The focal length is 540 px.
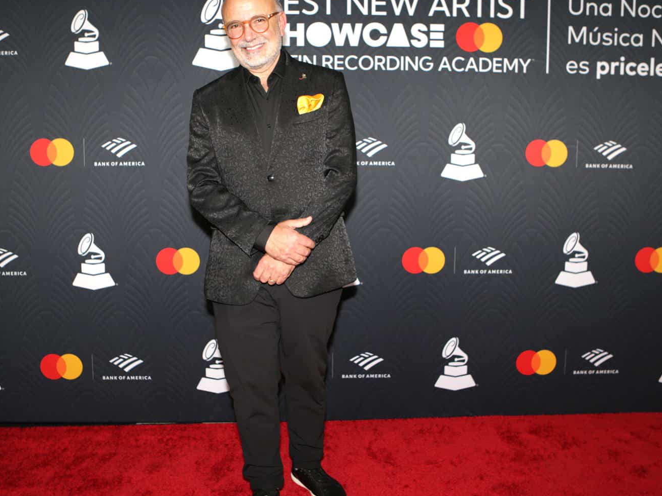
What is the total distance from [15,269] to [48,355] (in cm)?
45

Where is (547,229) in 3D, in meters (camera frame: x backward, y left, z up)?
(-2.65, -1.07, 0.09)

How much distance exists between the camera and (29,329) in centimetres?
264

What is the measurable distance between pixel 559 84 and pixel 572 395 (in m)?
1.55

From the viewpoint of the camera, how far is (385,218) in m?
2.60

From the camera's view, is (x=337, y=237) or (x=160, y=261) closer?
(x=337, y=237)

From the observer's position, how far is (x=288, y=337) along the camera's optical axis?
1.91 m

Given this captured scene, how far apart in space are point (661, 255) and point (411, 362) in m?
1.36

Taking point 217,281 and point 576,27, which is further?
point 576,27

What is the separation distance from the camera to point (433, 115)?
100 inches

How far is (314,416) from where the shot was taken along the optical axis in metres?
2.03

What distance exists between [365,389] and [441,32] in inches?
69.2

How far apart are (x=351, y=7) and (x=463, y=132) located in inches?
30.7

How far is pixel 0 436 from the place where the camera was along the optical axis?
2.54 m

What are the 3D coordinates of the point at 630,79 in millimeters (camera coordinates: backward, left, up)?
(-2579, -1438, 810)

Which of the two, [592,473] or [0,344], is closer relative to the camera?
[592,473]

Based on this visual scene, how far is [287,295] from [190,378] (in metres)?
1.10

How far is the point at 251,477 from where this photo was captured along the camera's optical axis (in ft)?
6.36

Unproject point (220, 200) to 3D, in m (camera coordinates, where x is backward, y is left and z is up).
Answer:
(-1.79, 0.37, 0.16)

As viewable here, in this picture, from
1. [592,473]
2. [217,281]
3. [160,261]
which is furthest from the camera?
[160,261]

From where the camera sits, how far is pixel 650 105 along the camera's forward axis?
2597 millimetres

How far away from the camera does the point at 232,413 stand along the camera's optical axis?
2682 mm

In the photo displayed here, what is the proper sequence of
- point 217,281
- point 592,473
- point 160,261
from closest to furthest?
point 217,281, point 592,473, point 160,261
